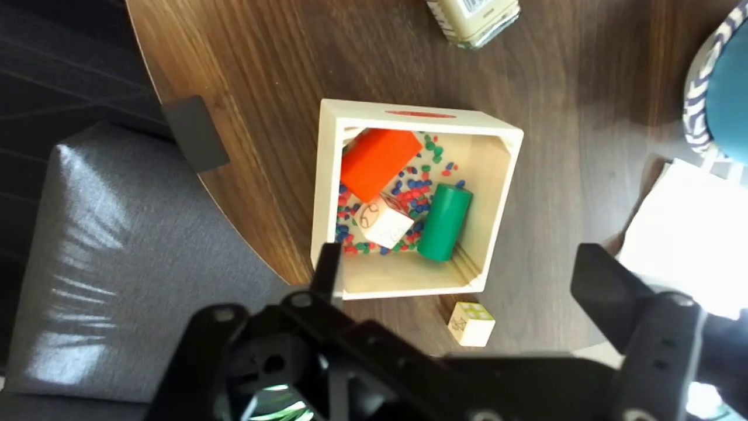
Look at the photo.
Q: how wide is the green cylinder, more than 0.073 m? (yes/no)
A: no
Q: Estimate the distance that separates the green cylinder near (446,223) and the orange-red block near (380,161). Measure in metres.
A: approx. 0.084 m
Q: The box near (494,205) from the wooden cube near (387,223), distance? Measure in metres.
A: approx. 0.083 m
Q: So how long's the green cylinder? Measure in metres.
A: approx. 0.065 m
